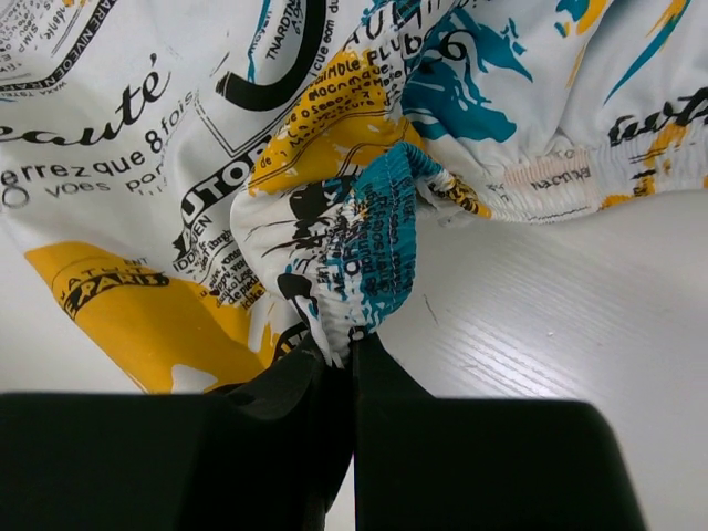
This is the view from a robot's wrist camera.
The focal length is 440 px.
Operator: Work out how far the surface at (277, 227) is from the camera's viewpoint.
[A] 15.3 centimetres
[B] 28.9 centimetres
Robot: A
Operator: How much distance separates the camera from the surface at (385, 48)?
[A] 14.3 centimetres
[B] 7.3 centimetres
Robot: A
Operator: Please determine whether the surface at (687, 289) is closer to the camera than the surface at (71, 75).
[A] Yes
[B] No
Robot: A
